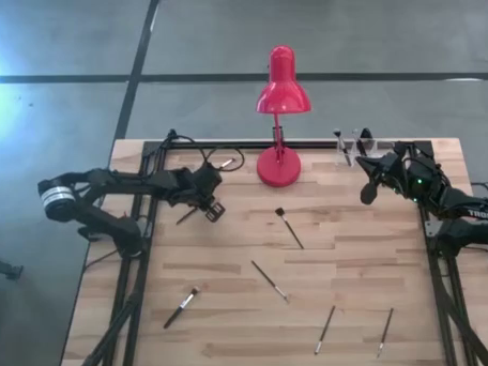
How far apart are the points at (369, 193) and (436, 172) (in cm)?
16.4
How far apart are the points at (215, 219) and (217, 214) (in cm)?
1.8
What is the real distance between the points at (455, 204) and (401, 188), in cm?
12.9
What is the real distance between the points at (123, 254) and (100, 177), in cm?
31.0
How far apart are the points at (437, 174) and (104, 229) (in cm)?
80.4
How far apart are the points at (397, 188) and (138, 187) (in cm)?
63.5
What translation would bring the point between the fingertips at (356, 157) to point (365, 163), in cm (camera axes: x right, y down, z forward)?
1.8, 1.7, -2.5
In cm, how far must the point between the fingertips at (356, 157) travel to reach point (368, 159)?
3.6
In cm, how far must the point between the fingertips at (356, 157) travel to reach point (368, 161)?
3.7
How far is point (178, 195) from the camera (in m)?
0.860
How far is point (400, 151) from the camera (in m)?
0.905
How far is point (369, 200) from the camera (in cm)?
89.7
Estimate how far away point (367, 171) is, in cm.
94.1
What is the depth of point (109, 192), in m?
0.729
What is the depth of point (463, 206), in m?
0.793
